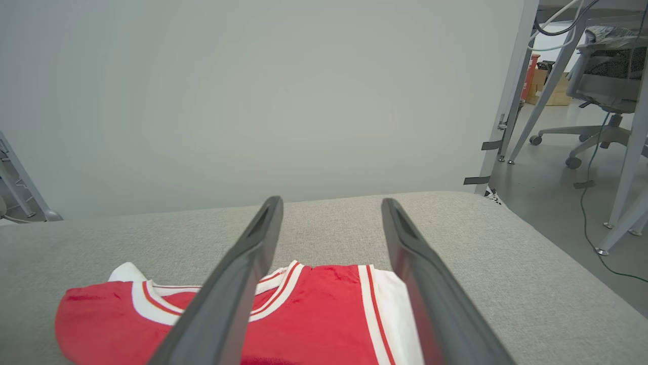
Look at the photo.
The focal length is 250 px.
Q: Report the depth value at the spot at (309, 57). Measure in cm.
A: 45.8
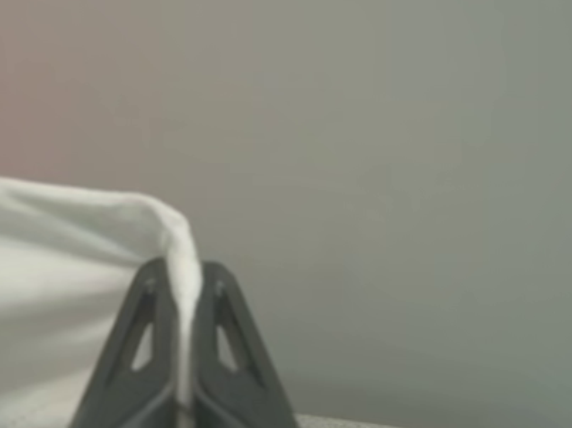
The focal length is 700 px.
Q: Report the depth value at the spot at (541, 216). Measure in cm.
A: 39.2
